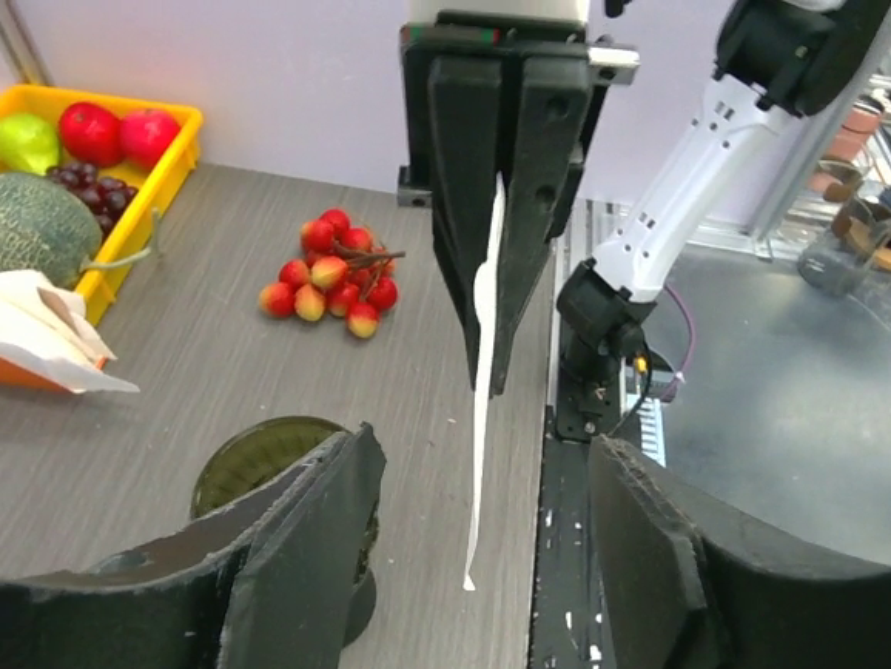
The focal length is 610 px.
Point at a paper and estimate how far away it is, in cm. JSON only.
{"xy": [47, 353], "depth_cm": 50.5}
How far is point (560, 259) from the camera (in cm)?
80.3
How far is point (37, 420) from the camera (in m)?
0.577
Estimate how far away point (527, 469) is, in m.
0.612
